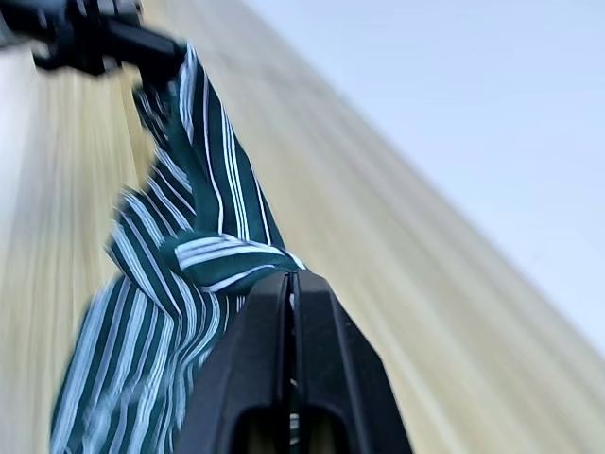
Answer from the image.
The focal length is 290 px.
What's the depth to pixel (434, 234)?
Looks like 55.7cm.
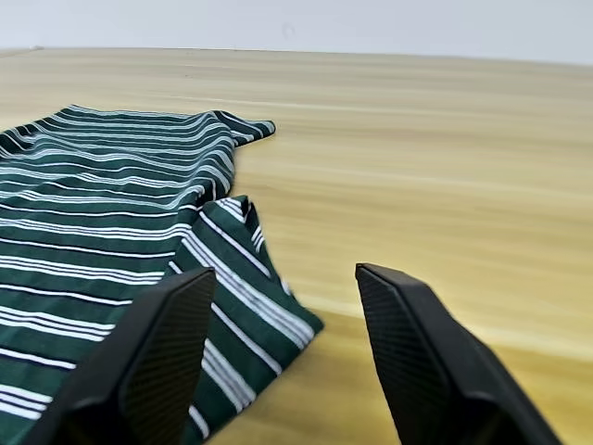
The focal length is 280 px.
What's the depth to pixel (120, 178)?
Looks like 23.6cm.
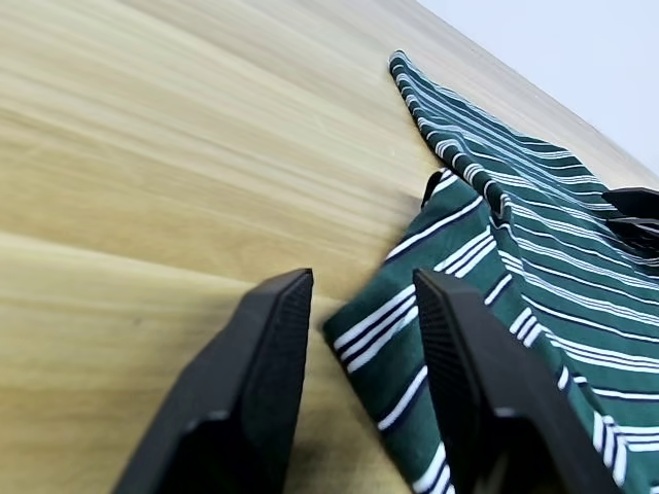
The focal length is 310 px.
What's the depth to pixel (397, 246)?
Looks like 13.9cm.
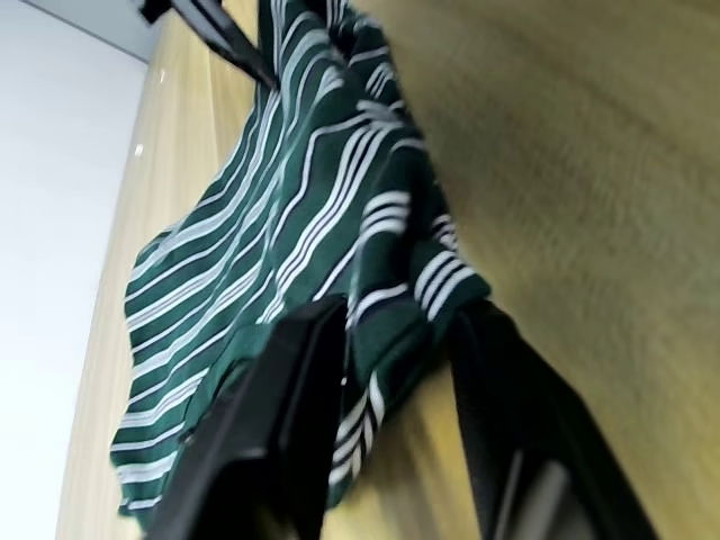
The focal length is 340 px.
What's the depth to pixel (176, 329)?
Looks like 24.4cm.
